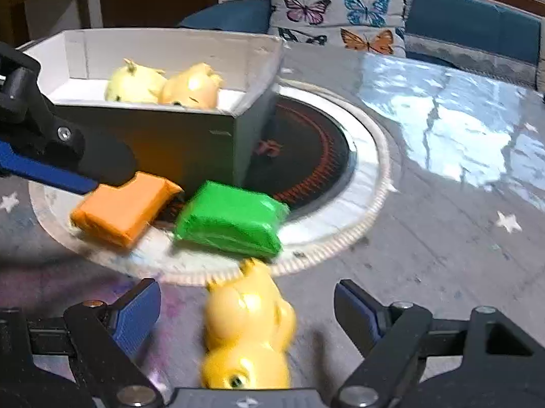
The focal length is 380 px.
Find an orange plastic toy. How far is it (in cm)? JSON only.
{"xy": [115, 214], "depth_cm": 21.7}
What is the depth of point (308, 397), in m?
0.06
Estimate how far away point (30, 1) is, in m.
2.26
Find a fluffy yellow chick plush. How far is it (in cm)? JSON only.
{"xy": [135, 84], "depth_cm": 30.5}
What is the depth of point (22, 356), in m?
0.06
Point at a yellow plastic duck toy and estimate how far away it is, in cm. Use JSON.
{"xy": [248, 320], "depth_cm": 13.0}
